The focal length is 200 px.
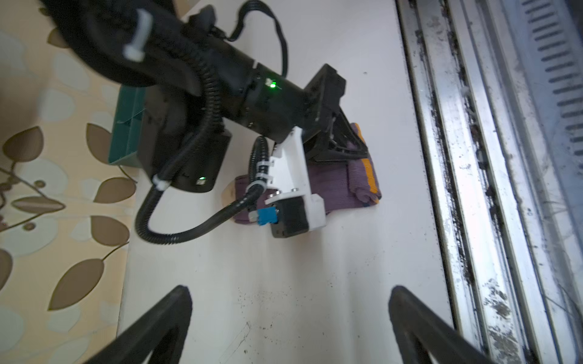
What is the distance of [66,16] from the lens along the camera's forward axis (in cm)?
9.4

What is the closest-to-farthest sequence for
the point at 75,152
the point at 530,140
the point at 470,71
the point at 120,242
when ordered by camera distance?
the point at 530,140 → the point at 470,71 → the point at 75,152 → the point at 120,242

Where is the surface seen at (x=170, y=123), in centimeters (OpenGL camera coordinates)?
(-9.1, 4.0, -15.2)

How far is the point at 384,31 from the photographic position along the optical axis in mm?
282

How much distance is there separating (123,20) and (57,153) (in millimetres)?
621

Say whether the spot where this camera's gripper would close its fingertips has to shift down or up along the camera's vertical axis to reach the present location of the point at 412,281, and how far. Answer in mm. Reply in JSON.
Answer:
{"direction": "down", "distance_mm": 49}

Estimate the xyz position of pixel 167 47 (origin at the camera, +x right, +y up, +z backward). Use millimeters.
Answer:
(-69, 70, -113)

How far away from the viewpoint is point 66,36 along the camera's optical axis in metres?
0.10

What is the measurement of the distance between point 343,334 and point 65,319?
0.63 m

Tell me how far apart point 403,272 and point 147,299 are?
21.03 inches

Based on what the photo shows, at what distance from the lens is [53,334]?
44.5cm

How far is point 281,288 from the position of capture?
29.4cm

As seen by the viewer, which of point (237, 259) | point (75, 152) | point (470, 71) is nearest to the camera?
point (470, 71)

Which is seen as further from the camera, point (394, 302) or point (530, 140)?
point (530, 140)

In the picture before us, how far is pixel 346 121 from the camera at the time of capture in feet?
0.76

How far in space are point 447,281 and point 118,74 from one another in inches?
12.26

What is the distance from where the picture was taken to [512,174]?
19.0cm

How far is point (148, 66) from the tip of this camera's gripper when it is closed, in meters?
0.14

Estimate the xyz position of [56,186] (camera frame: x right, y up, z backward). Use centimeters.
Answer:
(-55.4, -1.0, -48.0)

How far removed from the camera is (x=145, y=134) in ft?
0.55

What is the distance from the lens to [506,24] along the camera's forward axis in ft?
0.70

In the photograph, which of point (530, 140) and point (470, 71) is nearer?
point (530, 140)

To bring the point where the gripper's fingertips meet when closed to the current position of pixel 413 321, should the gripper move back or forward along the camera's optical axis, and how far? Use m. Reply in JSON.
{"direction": "back", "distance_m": 0.018}

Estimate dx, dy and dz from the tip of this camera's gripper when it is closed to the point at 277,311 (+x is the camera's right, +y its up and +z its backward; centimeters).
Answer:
(-2.0, -12.3, -19.7)

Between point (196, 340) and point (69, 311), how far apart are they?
0.36 metres

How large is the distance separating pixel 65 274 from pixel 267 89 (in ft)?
2.12

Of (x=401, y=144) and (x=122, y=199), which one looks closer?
(x=401, y=144)
